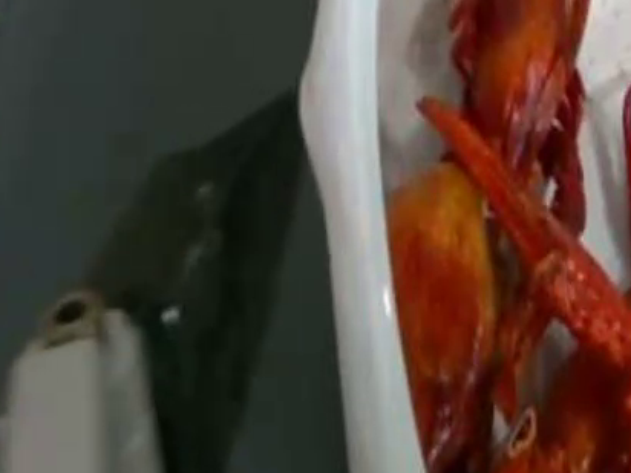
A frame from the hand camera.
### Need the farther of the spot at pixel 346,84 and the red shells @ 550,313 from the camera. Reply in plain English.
The red shells @ 550,313 is further away.

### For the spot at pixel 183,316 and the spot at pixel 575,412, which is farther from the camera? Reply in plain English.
The spot at pixel 575,412 sits farther back.

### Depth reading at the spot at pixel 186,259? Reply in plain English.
I'd say 99 mm.

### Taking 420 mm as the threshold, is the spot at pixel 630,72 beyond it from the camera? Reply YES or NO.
NO.

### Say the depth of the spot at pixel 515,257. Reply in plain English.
I'd estimate 146 mm.

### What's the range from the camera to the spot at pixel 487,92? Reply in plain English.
Approximately 157 mm.

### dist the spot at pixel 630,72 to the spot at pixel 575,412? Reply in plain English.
Estimated: 81 mm.

